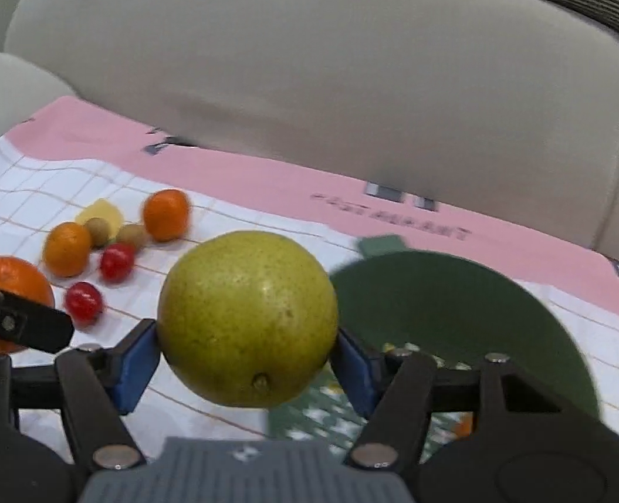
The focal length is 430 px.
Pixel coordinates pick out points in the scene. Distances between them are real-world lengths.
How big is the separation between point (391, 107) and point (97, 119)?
1.265ft

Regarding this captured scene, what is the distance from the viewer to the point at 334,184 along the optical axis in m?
0.480

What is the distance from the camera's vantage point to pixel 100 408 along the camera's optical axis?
69mm

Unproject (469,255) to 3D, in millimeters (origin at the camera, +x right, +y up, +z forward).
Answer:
(157, -5, 411)

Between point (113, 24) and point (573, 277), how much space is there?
0.667m

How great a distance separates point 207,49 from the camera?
0.500 m

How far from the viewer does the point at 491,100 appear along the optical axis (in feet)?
1.476

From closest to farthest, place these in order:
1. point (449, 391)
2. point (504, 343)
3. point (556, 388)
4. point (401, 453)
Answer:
point (401, 453) < point (449, 391) < point (556, 388) < point (504, 343)

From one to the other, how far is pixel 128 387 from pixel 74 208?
0.349m

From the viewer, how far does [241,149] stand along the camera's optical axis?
20.86 inches

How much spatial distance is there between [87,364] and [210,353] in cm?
3.4

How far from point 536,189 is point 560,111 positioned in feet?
0.319

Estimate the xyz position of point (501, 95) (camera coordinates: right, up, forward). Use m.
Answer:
(0.225, 0.172, 0.446)

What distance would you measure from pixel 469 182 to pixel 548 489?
0.473 metres

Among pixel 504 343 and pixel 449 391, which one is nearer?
pixel 449 391

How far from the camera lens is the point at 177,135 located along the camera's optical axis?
1.790 feet

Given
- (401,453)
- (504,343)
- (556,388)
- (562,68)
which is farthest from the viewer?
(562,68)

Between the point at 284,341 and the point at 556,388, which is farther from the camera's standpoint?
the point at 556,388

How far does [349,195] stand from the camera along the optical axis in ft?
1.532

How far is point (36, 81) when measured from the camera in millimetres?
534

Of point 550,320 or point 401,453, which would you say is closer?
point 401,453

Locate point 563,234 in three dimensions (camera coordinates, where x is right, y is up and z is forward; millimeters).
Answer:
(315, 16, 476)

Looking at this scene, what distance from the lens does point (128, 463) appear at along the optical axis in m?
0.052
